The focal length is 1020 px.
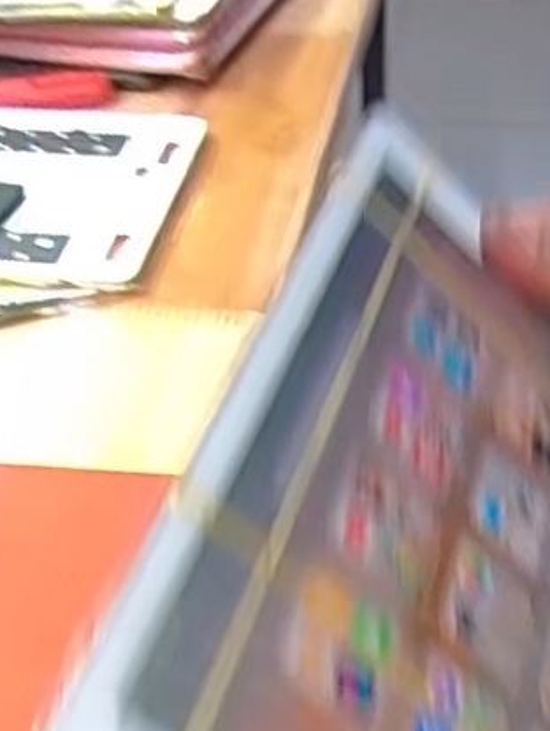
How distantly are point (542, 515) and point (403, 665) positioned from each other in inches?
3.21

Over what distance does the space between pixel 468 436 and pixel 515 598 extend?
0.156ft

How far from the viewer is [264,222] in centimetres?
44.5

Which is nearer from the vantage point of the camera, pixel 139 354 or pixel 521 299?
pixel 521 299

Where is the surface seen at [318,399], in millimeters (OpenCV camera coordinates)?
(11, 9, 257)

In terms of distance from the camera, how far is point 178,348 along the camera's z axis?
0.393 m

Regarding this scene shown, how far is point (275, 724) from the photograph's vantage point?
0.648 feet

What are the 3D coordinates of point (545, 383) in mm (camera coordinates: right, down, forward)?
(86, 6, 321)

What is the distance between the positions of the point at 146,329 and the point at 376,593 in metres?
0.192

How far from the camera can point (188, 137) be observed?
19.05 inches

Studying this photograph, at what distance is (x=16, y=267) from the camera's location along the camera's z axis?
425 mm

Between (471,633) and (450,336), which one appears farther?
(450,336)

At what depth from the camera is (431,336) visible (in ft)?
0.964

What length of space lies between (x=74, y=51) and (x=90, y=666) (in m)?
0.389

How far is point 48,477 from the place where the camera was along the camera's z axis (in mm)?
337

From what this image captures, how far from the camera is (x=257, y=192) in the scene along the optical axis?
0.464m

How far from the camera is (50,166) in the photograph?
48.2 centimetres

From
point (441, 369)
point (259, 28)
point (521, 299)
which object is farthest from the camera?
point (259, 28)

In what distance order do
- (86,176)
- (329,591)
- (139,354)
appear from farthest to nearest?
(86,176), (139,354), (329,591)

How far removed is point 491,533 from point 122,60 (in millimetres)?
330

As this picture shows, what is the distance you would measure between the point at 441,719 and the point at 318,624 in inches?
1.60

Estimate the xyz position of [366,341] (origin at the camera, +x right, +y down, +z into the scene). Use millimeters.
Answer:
(24, -6, 274)

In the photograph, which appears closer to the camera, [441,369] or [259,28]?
[441,369]
